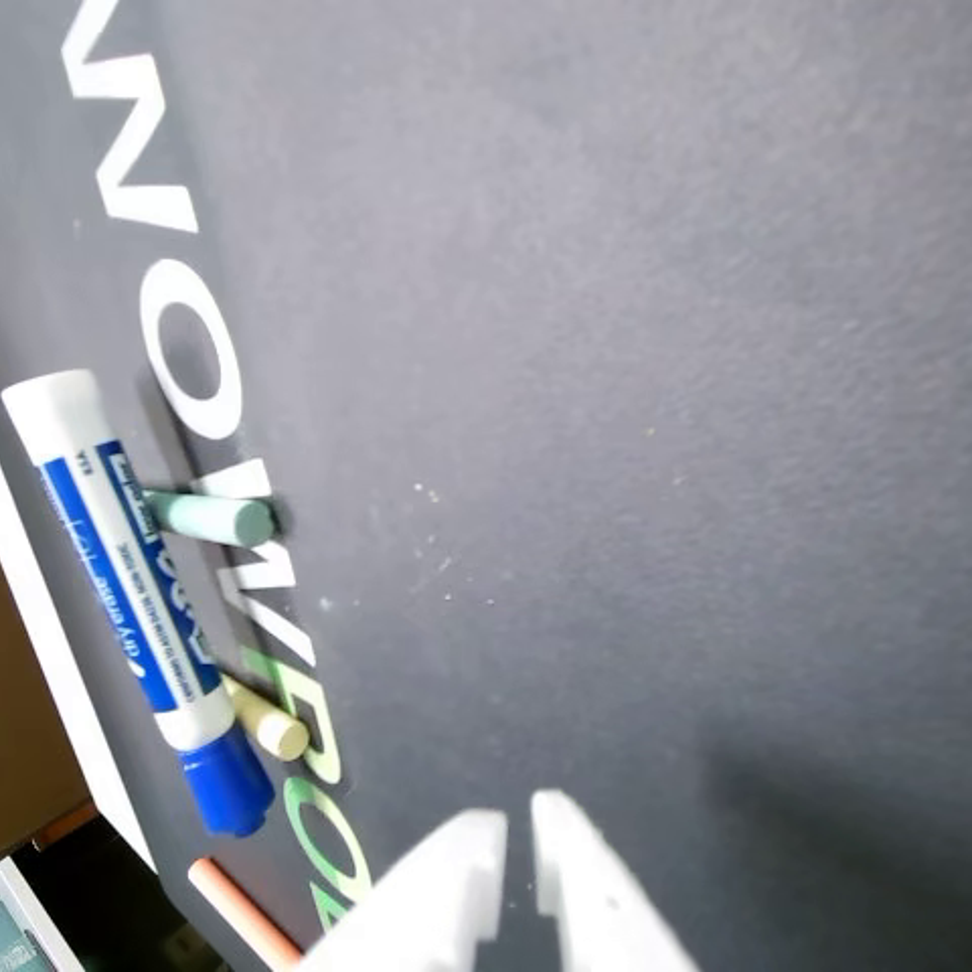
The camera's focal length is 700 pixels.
Prompt: Please tell me the depth of the green stick as seen from the camera.
[A] 15cm [B] 8cm
Response: [A]

Prompt: Quick question, how long is the blue marker?
[A] 25cm [B] 12cm
Response: [B]

